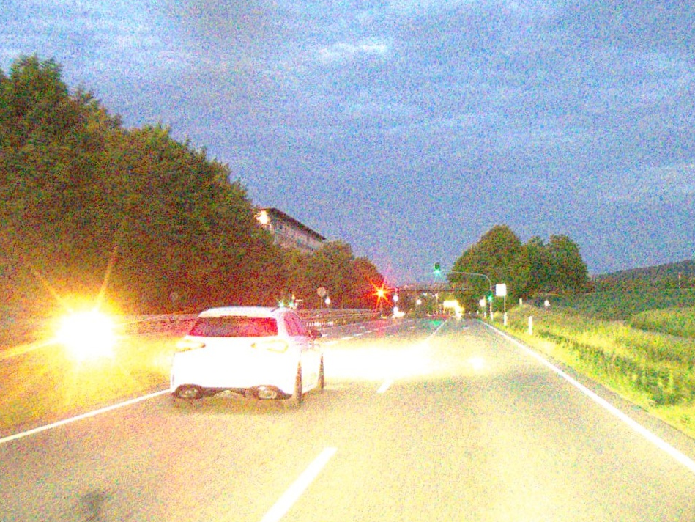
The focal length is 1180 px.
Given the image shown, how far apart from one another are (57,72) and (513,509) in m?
51.0

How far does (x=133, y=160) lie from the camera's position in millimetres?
72226

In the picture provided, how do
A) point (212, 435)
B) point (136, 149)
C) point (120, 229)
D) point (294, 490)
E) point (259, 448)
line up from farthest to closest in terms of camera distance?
1. point (136, 149)
2. point (120, 229)
3. point (212, 435)
4. point (259, 448)
5. point (294, 490)

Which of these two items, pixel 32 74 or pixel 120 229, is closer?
pixel 32 74

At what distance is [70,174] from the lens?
55792 mm

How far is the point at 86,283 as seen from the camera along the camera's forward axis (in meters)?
69.8

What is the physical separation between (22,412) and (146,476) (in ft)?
17.5

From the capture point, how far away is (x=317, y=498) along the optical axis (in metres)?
9.29

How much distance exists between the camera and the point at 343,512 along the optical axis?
28.1ft

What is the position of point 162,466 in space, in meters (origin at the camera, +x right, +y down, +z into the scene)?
(-1.67, 1.79, 10.99)

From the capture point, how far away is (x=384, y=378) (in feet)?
77.0

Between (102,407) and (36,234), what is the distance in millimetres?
39695

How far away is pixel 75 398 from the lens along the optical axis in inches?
675

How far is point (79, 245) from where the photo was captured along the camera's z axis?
61.7 m

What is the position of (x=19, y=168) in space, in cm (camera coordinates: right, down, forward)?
(-1554, -418, 5865)

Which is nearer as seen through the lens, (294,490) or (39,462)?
(294,490)

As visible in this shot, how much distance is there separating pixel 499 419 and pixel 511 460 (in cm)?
388

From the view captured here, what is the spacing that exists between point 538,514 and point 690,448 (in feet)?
14.7

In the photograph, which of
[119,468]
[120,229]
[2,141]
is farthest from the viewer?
[120,229]

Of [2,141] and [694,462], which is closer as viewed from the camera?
[694,462]

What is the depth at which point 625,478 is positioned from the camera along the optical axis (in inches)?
401

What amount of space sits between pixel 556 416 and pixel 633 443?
125 inches

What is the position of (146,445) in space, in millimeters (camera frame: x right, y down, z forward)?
(-2096, 1845, 12670)
